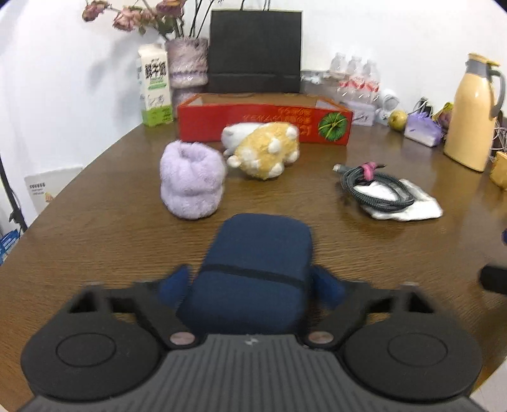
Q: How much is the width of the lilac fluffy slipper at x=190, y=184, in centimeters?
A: About 6.1cm.
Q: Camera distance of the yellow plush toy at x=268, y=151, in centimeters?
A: About 26.3cm.
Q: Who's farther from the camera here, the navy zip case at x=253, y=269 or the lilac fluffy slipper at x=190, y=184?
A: The lilac fluffy slipper.
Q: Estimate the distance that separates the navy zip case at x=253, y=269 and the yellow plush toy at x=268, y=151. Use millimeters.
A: About 167mm.
